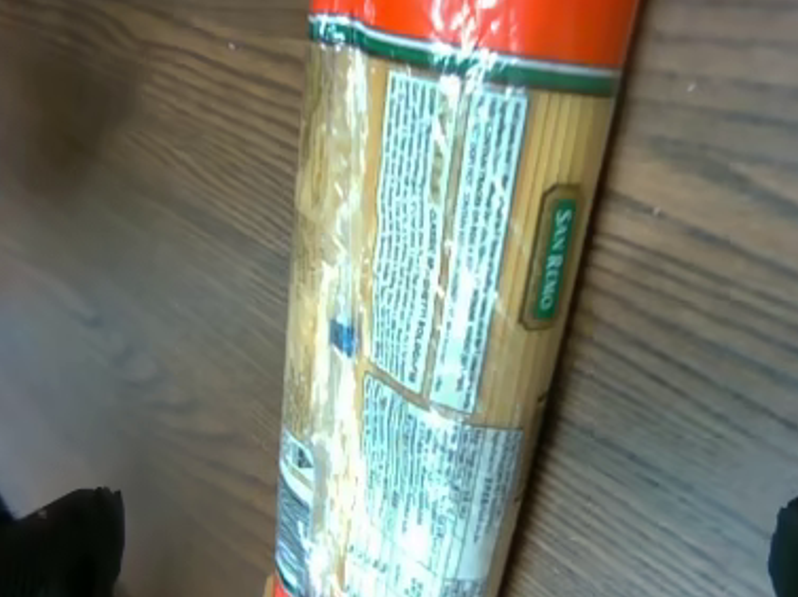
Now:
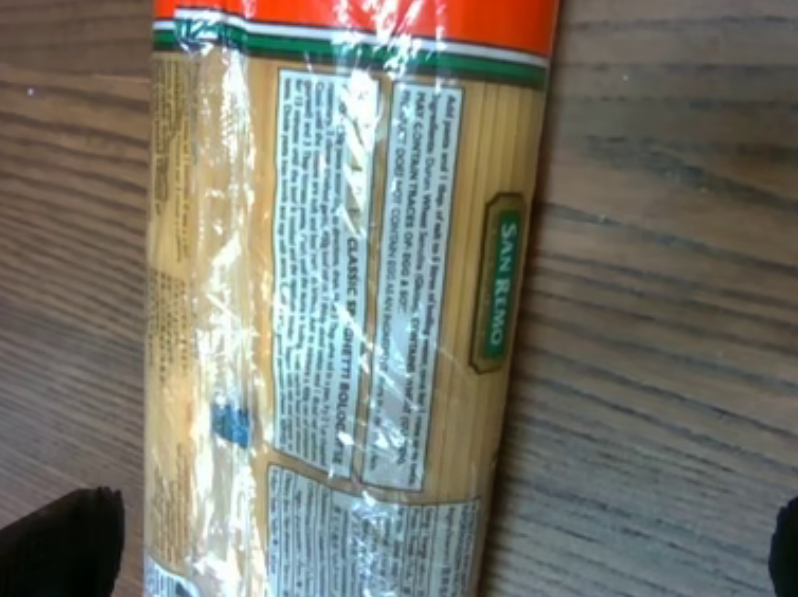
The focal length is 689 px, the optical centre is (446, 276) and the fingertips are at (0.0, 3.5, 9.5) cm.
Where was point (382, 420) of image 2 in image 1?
[446, 354]
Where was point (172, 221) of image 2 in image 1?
[310, 176]
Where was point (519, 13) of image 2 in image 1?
[587, 32]
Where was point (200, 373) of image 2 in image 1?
[323, 295]
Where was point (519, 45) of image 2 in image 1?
[585, 60]
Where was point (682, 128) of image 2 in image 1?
[736, 139]
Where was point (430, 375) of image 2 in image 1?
[486, 326]
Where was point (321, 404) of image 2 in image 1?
[403, 334]
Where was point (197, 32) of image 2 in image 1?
[332, 33]
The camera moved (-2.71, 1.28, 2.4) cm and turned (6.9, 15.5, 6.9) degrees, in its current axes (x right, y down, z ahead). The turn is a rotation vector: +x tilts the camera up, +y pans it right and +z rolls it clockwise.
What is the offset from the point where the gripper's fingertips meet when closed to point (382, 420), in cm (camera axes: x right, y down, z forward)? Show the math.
Same point in image 1: (446, 354)
Lens distortion: small
Without the rotation = (446, 354) rotated by (-6.9, -15.5, -6.9) degrees = (268, 455)
Disparity in x = 268 - 382 = -114 px
Pixels from centre = 268 - 446 = -178 px
Depth = (focal length × move right - pixels from centre × move ahead) / disparity = (689 × (-2.71) - (-178) × 2.4) / (-114) = (-1867.19 - (-427.2)) / (-114) = -1439.99 / (-114) = 12.6 cm
Right of the camera = (x - centre x) × depth / focal length = (382 - 446) × 12.6 / 689 = -1.2 cm
Down from the camera = (y - centre y) × depth / focal length = (420 - 276) × 12.6 / 689 = 2.6 cm
From the fingertips = (right, down, depth) - fingertips = (-1.2, 2.6, 12.6) - (0.0, 3.5, 9.5) = (-1.2, -0.9, 3.1) cm
Between the fingers? no
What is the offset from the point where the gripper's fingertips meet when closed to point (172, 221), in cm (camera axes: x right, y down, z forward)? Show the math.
Same point in image 1: (310, 176)
Lens distortion: small
Without the rotation = (310, 176) rotated by (-6.9, -15.5, -6.9) degrees = (95, 285)
Disparity in x = 95 - 172 = -77 px
Pixels from centre = 95 - 446 = -351 px
Depth = (focal length × move right - pixels from centre × move ahead) / disparity = (689 × (-2.71) - (-351) × 2.4) / (-77) = (-1867.19 - (-842.4)) / (-77) = -1024.79 / (-77) = 13.3 cm
Right of the camera = (x - centre x) × depth / focal length = (172 - 446) × 13.3 / 689 = -5.3 cm
Down from the camera = (y - centre y) × depth / focal length = (221 - 276) × 13.3 / 689 = -1.1 cm
From the fingertips = (right, down, depth) - fingertips = (-5.3, -1.1, 13.3) - (0.0, 3.5, 9.5) = (-5.3, -4.6, 3.8) cm
Between the fingers? no
